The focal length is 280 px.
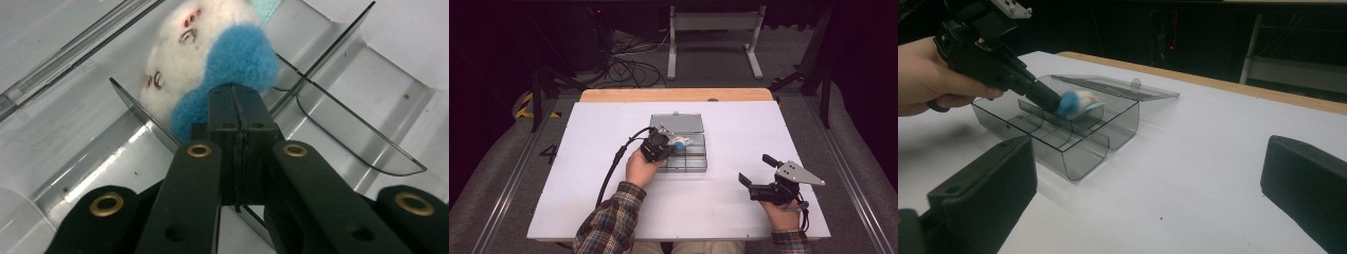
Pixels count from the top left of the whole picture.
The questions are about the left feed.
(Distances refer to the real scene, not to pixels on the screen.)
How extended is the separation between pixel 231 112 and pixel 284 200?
30mm

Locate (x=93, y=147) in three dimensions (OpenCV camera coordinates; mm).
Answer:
(-63, 10, 128)

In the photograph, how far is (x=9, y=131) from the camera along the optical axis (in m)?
0.130

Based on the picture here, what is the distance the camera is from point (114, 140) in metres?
0.130

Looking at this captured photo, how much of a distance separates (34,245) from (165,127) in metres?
0.079

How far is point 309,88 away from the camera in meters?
0.144

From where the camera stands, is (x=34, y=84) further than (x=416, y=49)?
No

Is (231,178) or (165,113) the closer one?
(231,178)

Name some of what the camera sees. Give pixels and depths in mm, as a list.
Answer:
- small plush toy (208, 64): 94 mm

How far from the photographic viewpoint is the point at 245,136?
73mm

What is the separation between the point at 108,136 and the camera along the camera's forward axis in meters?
0.131

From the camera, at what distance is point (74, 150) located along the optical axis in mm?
127

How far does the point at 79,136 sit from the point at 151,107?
4.9 cm

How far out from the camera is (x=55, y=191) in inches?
4.76

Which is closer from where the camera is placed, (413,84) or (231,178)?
(231,178)

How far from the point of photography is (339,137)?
5.46 inches

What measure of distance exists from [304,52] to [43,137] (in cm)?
14.4

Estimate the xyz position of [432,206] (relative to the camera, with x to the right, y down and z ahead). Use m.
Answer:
(0.038, 0.015, 0.053)
